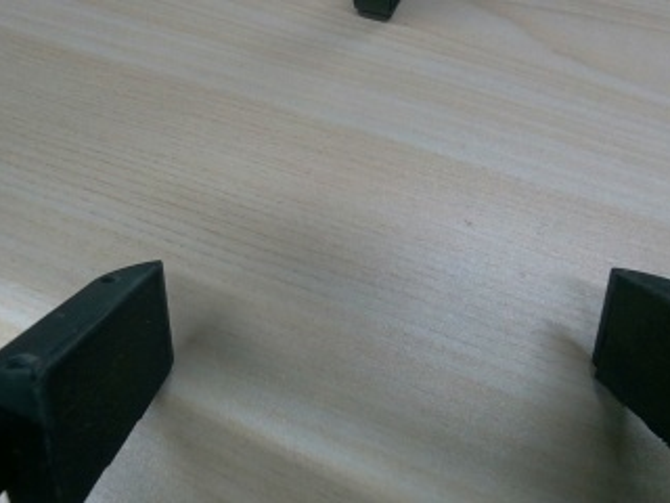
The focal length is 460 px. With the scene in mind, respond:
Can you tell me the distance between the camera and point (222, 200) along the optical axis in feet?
0.39

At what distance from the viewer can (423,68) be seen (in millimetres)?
140

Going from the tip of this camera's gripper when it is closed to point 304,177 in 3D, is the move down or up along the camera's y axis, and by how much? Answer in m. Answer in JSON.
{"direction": "up", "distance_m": 0.026}

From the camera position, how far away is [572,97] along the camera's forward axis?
134mm

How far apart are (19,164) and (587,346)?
15.1 cm

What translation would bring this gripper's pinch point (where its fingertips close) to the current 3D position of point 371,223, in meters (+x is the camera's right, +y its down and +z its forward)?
(0.000, -0.014, 0.002)

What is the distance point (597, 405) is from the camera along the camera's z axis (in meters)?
0.09

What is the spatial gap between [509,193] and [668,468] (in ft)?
0.22

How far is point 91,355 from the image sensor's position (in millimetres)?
61

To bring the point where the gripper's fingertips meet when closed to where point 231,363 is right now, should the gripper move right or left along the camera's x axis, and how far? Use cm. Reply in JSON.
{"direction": "left", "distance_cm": 3.2}

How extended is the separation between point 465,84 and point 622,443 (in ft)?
0.33

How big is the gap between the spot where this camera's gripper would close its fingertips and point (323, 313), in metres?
0.02

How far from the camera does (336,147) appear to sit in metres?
0.13

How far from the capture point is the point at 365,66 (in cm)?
14.0

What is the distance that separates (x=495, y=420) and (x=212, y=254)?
0.241 ft

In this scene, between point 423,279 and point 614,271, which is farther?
point 423,279

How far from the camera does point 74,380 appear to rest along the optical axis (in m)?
0.06

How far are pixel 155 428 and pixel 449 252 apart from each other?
0.249ft

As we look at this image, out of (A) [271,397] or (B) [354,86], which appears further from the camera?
(B) [354,86]

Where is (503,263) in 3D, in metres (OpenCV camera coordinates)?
(0.041, 0.003, 0.109)

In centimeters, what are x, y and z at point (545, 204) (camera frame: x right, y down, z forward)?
(5.4, -1.2, 11.7)

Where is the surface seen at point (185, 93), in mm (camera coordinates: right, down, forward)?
(-45, -47, 136)

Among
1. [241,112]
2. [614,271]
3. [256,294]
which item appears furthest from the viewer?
[241,112]

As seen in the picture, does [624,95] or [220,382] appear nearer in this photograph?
[220,382]

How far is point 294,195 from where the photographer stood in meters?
0.12

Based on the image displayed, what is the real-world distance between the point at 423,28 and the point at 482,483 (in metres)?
0.13

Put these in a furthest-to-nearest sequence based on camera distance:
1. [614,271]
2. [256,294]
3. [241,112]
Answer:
1. [241,112]
2. [256,294]
3. [614,271]
